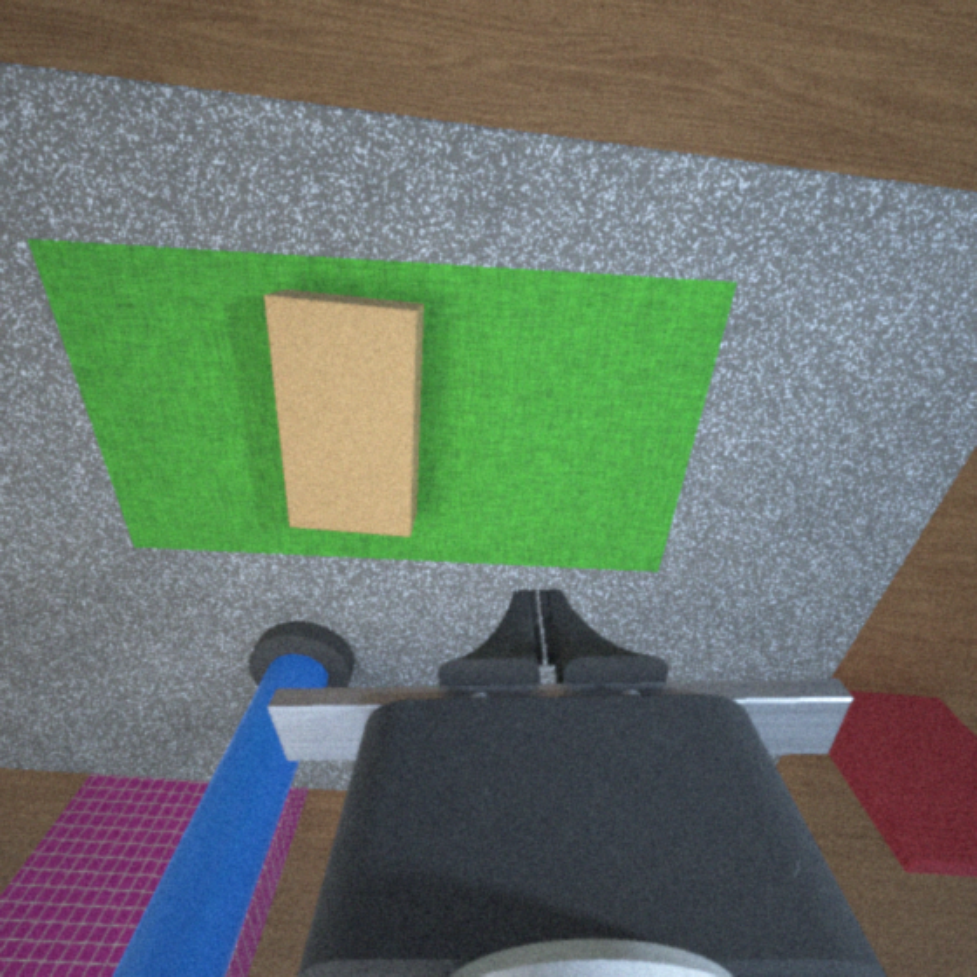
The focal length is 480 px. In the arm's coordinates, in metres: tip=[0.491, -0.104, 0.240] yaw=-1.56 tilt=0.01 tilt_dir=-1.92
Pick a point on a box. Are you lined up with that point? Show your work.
Box: at (348, 409)
Where the gripper would land: (512, 404)
Error right in the picture: about -0.103 m
Error up in the picture: about 0.013 m
Picture right, in the arm's axes = (cos(yaw), sin(yaw)) = (cos(-1.56), sin(-1.56)) = (0.011, -1.000)
Picture up, in the arm's axes = (-sin(yaw), cos(yaw)) = (1.000, 0.011)
Move = error right * picture right + error up * picture up = -0.103 * (0.011, -1.000) + 0.013 * (1.000, 0.011) = (0.012, 0.103) m
New position = tip + move = (0.491, -0.104) + (0.012, 0.103) = (0.503, -0.001) m
Distance to move = sqrt(0.012^2 + 0.103^2) = 0.104 m
Lined up (within 0.02 m)? 0.104 >= 0.02, so no
